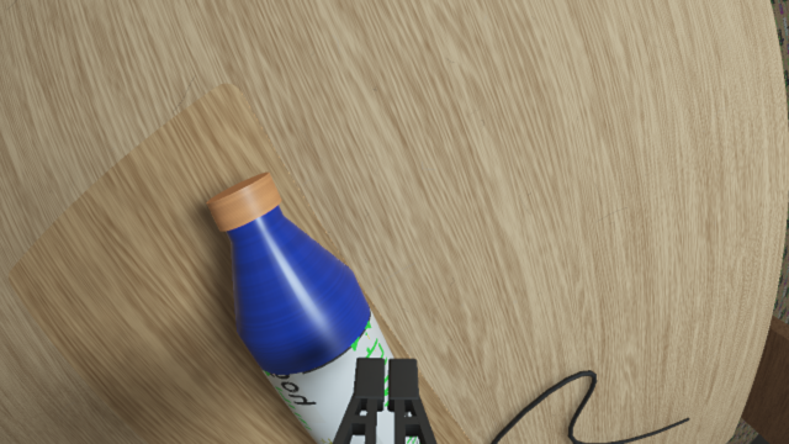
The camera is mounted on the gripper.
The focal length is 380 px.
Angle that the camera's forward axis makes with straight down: 20 deg
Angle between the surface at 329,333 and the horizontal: 28 deg
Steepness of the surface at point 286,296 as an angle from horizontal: 28 deg
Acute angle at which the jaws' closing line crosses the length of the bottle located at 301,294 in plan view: 68 deg
